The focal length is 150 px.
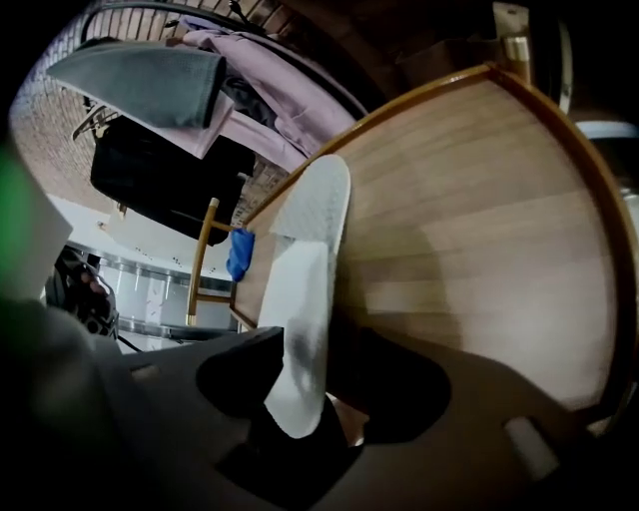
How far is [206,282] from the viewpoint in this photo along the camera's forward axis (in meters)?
2.10

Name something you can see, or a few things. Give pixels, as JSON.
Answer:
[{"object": "slipper", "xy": [303, 300]}, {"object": "shelf", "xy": [469, 230]}]

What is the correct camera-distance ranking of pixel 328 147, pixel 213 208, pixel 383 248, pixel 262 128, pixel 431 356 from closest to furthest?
pixel 431 356
pixel 383 248
pixel 328 147
pixel 262 128
pixel 213 208

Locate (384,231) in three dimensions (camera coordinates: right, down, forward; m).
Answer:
(0.054, -0.021, 0.120)

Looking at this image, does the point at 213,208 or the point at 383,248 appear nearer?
the point at 383,248

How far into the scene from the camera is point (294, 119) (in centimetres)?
24.0

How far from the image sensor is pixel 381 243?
0.396ft

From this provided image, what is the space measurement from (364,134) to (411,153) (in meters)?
0.08

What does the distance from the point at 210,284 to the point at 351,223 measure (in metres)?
2.78

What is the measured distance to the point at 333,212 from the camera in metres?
0.16

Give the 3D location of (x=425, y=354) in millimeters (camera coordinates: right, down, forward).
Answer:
(70, 67, 78)

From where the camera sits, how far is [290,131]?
0.920ft

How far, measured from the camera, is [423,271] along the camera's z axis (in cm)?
9.2

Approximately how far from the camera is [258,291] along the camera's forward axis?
307mm

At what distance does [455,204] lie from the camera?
80mm

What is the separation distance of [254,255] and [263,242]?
0.06m

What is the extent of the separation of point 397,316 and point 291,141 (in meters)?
0.41

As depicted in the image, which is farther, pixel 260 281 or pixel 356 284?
pixel 260 281
